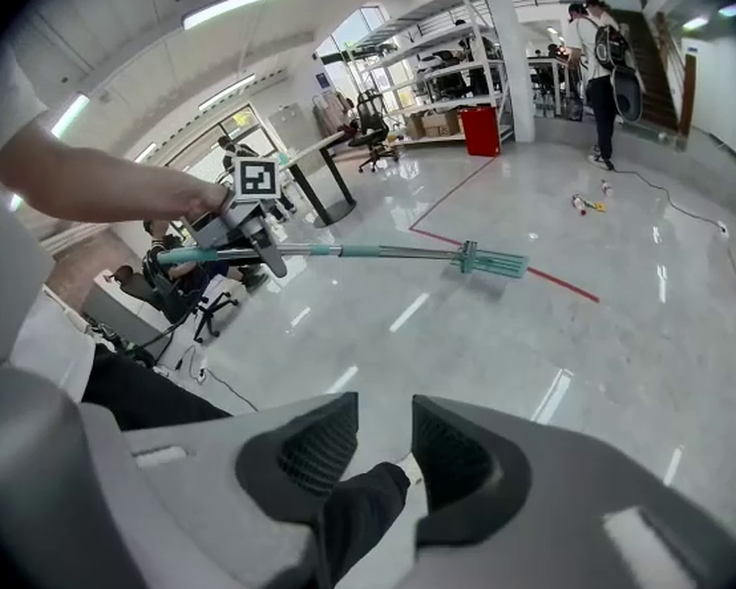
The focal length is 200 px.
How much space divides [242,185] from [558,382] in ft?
3.175

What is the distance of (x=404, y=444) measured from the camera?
59.1 centimetres

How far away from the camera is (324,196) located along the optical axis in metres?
2.371

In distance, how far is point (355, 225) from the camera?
1.612 meters

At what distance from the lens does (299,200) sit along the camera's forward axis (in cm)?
285.7

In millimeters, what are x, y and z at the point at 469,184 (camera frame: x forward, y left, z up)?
(1350, -784, 878)

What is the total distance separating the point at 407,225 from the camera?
52.50 inches

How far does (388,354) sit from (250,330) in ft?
3.707

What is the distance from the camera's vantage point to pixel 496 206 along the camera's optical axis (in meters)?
1.094

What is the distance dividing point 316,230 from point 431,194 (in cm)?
107.9

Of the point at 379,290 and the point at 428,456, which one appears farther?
the point at 379,290

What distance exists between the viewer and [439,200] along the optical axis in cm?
136.4

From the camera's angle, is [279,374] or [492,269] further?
[279,374]

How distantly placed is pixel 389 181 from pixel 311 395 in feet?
6.531

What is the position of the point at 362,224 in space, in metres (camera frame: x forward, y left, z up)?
(1.579, 0.052, 0.572)

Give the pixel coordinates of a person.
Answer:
(602, 57)

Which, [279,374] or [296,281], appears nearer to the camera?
[279,374]

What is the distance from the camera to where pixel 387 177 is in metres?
1.991
